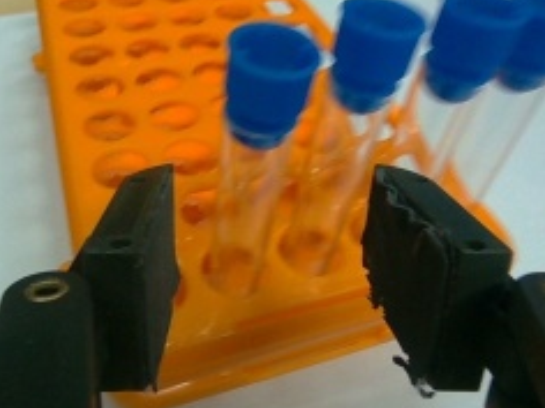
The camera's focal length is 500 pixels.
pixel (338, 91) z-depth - 10.3 centimetres
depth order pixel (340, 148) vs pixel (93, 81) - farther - Pixel (93, 81)
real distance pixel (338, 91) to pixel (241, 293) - 5.9 centimetres
